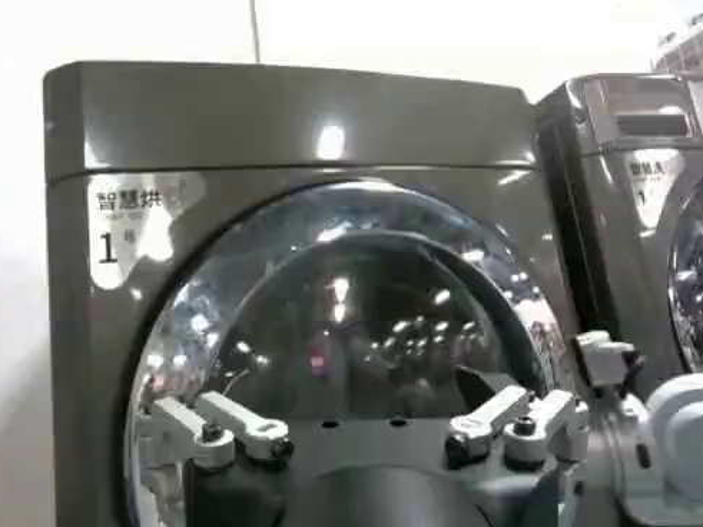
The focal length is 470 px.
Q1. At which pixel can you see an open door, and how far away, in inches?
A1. I can't find the open door in this picture.

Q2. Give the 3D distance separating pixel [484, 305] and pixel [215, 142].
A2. 14.7 inches

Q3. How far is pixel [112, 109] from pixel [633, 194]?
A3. 28.9 inches

